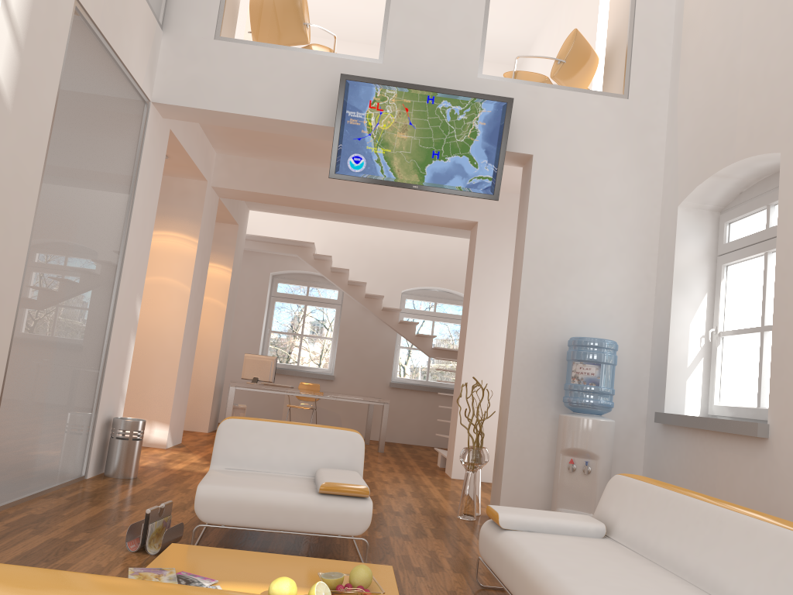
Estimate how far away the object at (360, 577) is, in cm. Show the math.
Edges: (363, 563), (363, 588)
True size: about 10.0 cm
Size in pixels = 588 - 563 = 25 px
Focal length: about 690 px
Depth = focal length * true size / size in pixels = 690 * 10.0 / 25 = 276.0 cm
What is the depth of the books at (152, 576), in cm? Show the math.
Edges: (128, 573), (176, 575)
True size: about 17.8 cm
Size in pixels = sqrt((176 - 128)^2 + (575 - 573)^2) = 48 px
Depth = focal length * true size / size in pixels = 690 * 17.8 / 48 = 255.9 cm
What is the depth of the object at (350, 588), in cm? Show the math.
Edges: (335, 588), (370, 591)
True size: about 13.1 cm
Size in pixels = sqrt((370 - 335)^2 + (591 - 588)^2) = 35 px
Depth = focal length * true size / size in pixels = 690 * 13.1 / 35 = 258.3 cm
